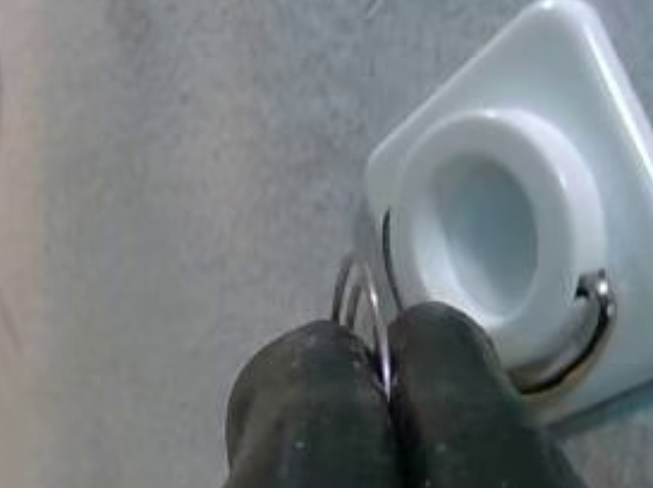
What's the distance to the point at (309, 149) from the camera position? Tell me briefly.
About 5.6 in from the camera.
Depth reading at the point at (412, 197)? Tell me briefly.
4.4 in or so.
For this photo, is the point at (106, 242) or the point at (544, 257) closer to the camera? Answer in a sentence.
That's the point at (544, 257).
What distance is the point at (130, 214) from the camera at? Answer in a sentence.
It's about 7.7 in away.
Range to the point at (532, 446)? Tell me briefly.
Close to 3.2 in.
